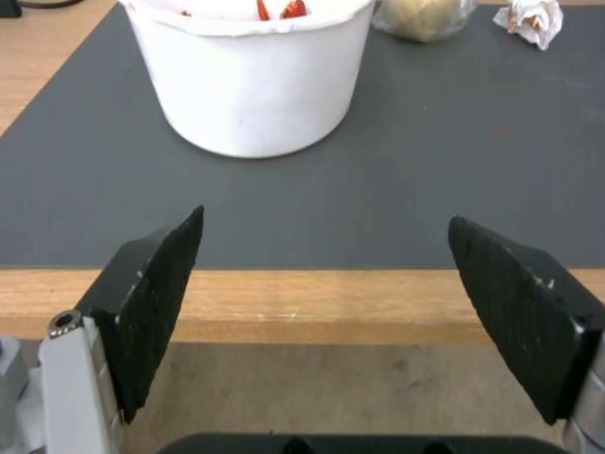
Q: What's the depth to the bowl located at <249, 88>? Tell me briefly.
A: The bowl located at <249, 88> is at a depth of 0.204 m.
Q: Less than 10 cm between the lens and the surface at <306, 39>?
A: No.
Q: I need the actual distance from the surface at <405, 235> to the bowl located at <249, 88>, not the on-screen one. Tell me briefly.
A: Going straight from the surface at <405, 235> to the bowl located at <249, 88> covers 0.129 m.
